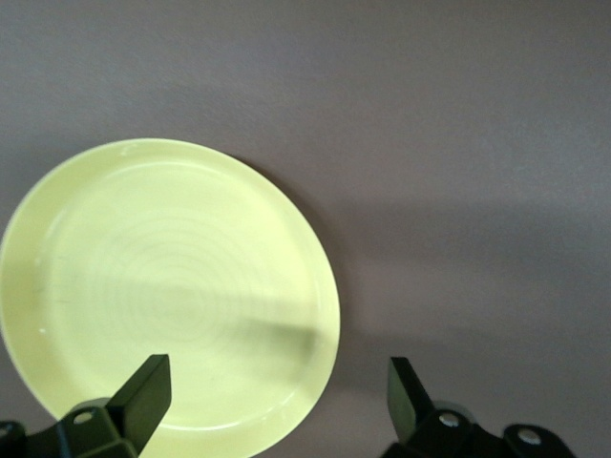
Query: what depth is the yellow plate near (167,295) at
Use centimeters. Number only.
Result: 20.8
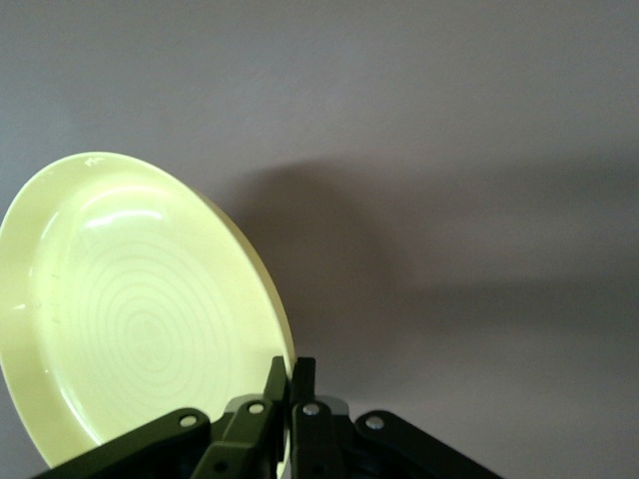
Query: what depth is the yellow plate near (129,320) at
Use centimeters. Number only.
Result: 19.3
